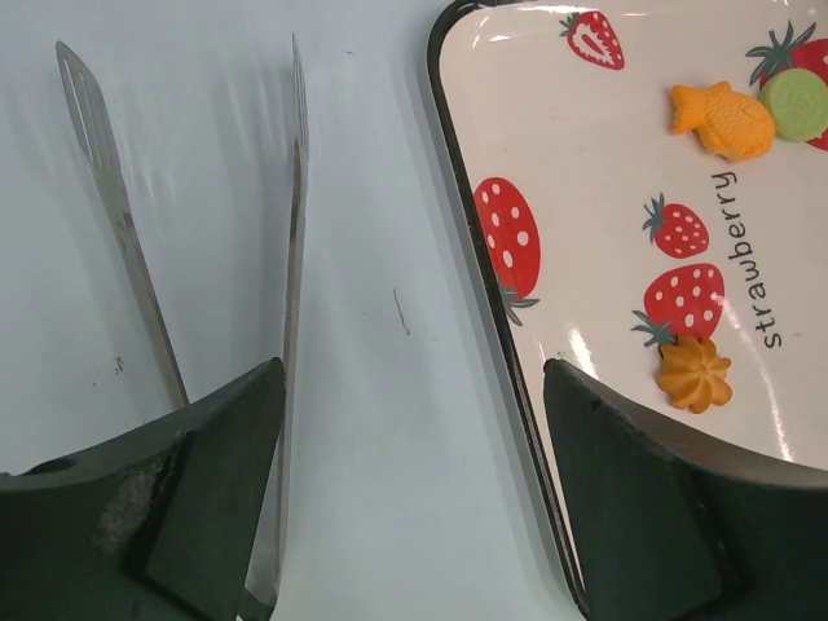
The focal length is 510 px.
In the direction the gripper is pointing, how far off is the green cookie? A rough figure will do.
21 cm
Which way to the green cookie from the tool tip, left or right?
Right
